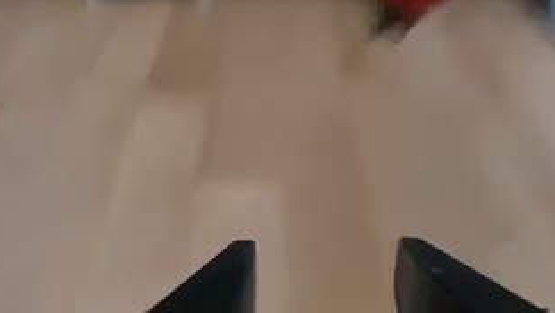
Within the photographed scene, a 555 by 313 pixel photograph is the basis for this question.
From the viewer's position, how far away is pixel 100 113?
0.38m

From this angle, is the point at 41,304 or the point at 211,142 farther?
the point at 211,142

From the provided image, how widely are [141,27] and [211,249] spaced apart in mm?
268

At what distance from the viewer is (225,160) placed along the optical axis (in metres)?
0.34

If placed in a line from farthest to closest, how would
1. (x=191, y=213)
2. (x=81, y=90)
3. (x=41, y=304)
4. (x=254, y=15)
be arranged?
(x=254, y=15), (x=81, y=90), (x=191, y=213), (x=41, y=304)

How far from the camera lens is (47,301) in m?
0.25

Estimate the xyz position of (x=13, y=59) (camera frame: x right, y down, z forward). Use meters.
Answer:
(-0.201, -0.073, 0.435)

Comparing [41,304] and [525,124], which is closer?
[41,304]

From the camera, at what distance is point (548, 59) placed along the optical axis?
453 mm

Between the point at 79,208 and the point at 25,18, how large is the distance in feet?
0.87

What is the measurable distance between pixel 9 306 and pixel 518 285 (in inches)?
9.07

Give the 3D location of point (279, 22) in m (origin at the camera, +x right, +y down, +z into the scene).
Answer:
(0.001, -0.114, 0.497)

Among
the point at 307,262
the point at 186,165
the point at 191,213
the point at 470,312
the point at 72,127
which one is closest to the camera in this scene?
the point at 470,312

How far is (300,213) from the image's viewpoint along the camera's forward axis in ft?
1.00

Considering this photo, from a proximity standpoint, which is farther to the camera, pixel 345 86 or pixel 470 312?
pixel 345 86

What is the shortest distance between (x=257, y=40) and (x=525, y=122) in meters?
0.21

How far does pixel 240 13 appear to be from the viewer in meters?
0.51

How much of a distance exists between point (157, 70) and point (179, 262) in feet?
0.64

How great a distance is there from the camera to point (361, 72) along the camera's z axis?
16.91 inches

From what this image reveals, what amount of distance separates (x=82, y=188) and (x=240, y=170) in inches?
3.46

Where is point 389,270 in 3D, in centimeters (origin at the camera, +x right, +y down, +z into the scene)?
(5.3, 5.4, 27.4)

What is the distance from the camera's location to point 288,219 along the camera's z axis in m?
0.30

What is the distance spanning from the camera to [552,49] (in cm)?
47.0
